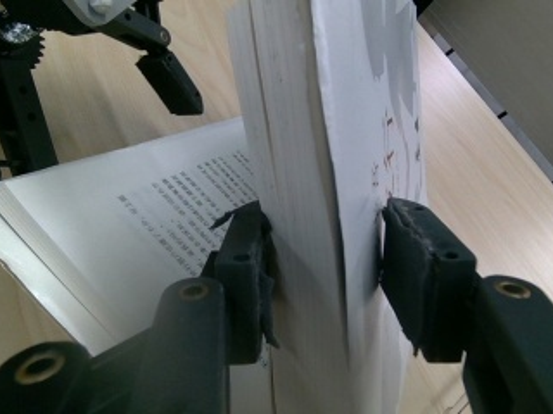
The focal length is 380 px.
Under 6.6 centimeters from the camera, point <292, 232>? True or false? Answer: False
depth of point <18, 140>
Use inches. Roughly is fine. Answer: 6 inches
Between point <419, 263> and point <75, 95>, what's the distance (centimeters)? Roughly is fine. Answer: 25 centimeters
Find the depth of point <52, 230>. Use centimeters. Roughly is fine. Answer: 13 centimeters
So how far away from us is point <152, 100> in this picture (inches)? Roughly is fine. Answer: 11 inches
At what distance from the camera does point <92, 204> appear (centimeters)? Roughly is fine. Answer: 15 centimeters
